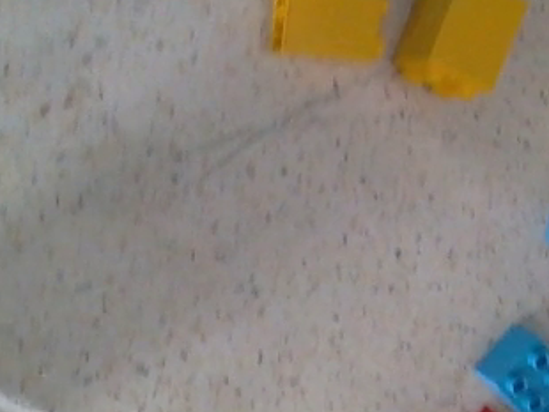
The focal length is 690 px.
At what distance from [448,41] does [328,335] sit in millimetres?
134

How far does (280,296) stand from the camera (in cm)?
29.5

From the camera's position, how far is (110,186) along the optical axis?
267 mm

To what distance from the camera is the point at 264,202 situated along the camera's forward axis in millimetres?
286

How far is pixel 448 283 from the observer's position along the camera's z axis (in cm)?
32.0

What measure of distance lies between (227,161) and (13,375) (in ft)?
0.390

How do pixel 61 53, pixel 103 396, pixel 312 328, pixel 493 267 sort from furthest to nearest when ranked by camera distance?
pixel 493 267 → pixel 312 328 → pixel 103 396 → pixel 61 53

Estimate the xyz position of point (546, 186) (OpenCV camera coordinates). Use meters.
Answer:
(0.130, -0.009, 0.327)

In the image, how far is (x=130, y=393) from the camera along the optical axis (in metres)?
0.283

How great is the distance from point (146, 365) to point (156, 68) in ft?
0.390

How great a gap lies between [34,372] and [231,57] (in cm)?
14.5

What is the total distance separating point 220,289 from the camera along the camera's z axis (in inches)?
11.29

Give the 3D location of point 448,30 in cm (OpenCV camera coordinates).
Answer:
(6.6, -6.5, 26.3)

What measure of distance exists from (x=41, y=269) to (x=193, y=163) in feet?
0.233

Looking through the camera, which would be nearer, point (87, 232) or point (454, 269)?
point (87, 232)

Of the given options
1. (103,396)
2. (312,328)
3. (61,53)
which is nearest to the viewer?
(61,53)

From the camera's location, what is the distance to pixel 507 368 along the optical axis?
317 mm

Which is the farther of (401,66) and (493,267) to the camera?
(493,267)

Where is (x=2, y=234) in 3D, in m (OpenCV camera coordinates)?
(-0.100, 0.011, 0.258)

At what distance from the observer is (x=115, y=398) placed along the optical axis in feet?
0.923

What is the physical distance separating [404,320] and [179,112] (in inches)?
5.49

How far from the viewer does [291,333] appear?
11.82 inches

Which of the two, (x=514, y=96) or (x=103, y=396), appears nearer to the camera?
(x=103, y=396)
